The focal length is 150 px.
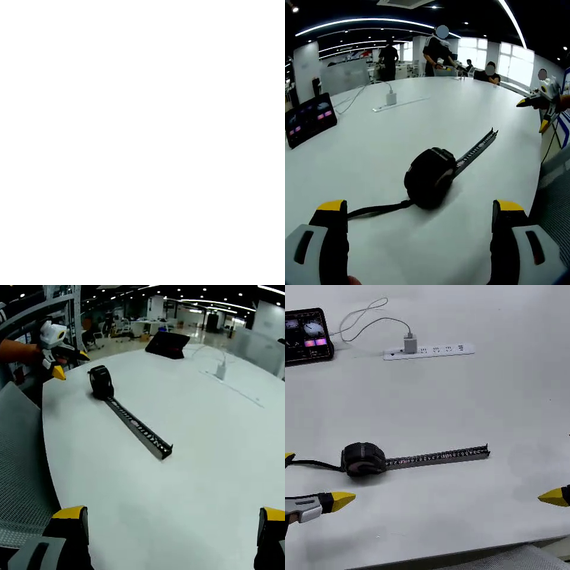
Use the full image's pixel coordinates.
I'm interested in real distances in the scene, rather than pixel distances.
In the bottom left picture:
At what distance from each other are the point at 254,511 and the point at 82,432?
14.19 inches

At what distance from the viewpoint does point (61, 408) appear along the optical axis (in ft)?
1.29

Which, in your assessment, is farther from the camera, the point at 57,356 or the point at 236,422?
the point at 57,356

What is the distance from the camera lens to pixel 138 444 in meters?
0.27

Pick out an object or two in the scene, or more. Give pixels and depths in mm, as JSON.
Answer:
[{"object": "blade", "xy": [139, 428], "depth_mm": 292}]

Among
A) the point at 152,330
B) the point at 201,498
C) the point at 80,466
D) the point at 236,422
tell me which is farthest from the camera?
the point at 152,330

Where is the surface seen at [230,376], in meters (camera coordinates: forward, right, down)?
(0.475, 0.328, -0.204)

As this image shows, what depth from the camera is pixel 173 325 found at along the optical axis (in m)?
4.32

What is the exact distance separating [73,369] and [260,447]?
0.80 m

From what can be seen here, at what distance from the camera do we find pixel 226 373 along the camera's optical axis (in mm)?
489

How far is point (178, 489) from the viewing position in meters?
0.20

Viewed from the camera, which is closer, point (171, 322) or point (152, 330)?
point (152, 330)

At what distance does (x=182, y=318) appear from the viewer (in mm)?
4303

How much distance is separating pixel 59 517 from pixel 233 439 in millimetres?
309

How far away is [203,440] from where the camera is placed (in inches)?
10.51

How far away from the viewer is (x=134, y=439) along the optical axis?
0.932 ft

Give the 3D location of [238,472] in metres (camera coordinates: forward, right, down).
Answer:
(0.207, 0.161, 0.078)

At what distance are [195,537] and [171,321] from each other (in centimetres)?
588.1
